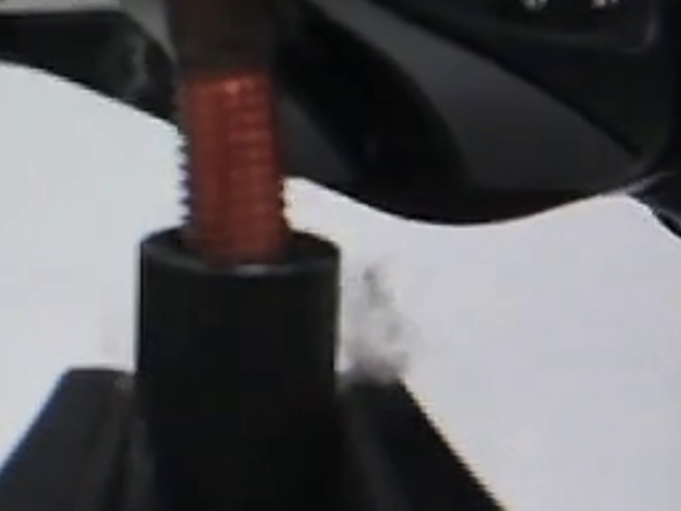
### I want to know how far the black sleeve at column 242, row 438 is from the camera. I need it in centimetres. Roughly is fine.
about 11 cm

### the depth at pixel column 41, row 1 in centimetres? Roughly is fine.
about 18 cm

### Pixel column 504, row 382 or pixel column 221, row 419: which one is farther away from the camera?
pixel column 504, row 382

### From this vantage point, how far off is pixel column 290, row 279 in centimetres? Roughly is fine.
about 11 cm

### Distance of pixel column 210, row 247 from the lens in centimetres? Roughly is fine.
about 11 cm

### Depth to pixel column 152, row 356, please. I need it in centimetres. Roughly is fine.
about 11 cm

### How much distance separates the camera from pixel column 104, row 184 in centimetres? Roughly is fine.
about 72 cm

